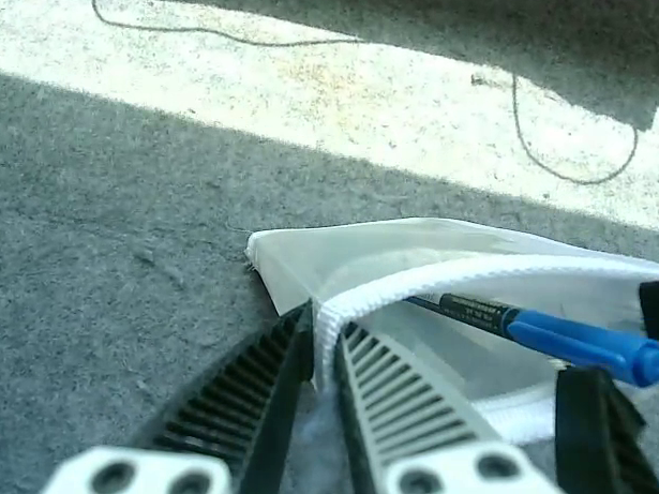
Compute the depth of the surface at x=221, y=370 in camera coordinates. Approximately 10.8 centimetres.
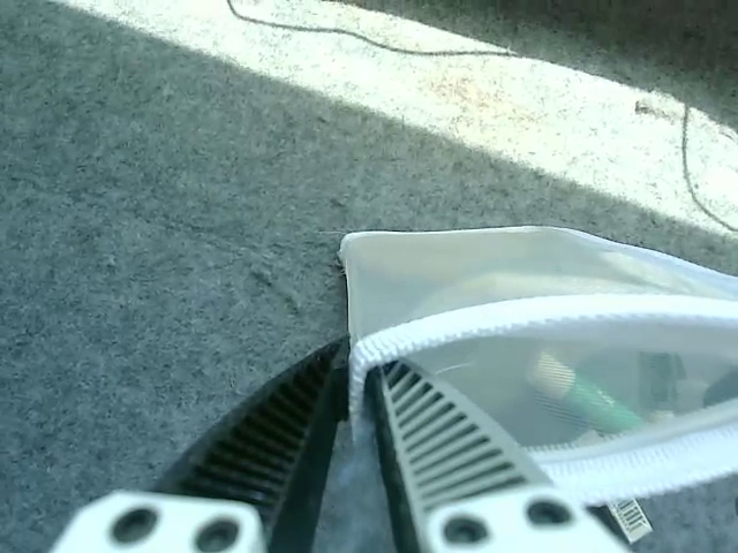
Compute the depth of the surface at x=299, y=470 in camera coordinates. Approximately 9.2 centimetres.
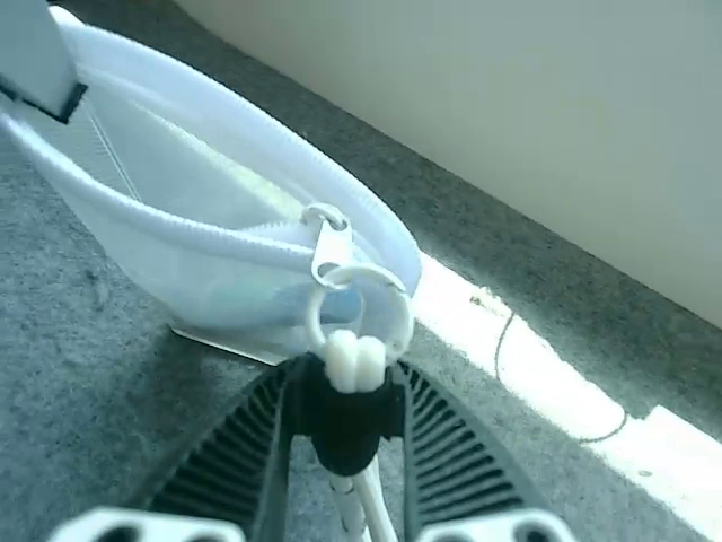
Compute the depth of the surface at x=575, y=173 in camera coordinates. Approximately 43.6 centimetres.
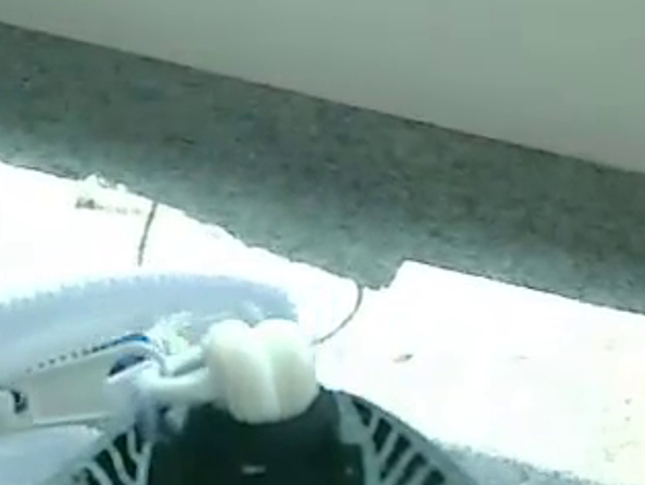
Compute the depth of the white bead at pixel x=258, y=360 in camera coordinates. Approximately 11.4 centimetres.
